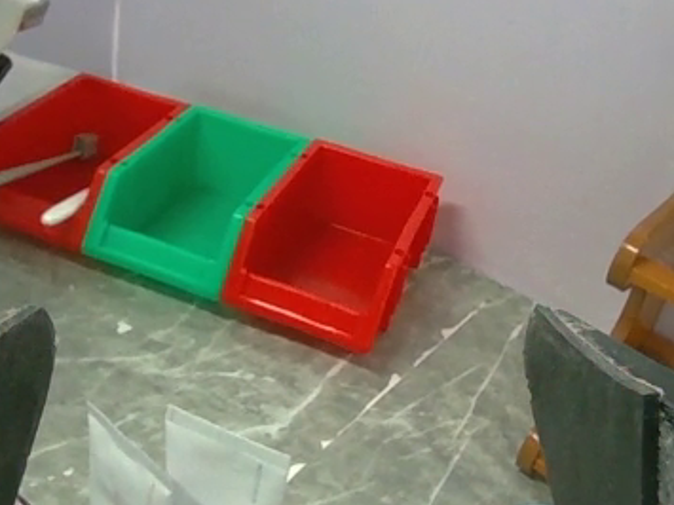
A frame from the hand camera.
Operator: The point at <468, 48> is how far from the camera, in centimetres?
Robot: 66.4 centimetres
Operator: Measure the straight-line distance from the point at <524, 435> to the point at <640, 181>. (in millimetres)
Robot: 207 millimetres
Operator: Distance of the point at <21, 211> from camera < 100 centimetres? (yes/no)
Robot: Yes
